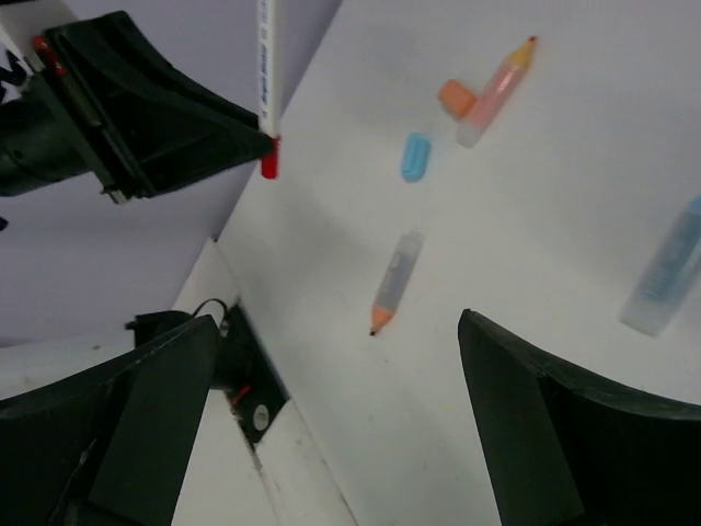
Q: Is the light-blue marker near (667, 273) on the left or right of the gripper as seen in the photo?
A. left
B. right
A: B.
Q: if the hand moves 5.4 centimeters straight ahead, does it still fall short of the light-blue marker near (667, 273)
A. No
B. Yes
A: B.
